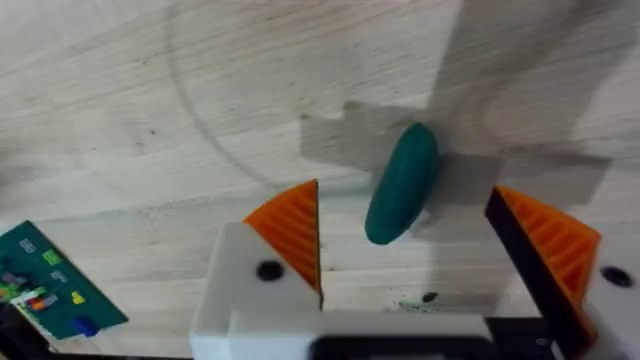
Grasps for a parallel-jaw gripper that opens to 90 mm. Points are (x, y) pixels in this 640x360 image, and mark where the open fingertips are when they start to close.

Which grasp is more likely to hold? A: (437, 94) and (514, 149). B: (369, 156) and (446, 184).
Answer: B

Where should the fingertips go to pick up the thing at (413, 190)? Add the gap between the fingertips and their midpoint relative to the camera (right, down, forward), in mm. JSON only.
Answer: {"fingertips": [[364, 168], [440, 196]], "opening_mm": 53, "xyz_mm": [57, -1, 243]}

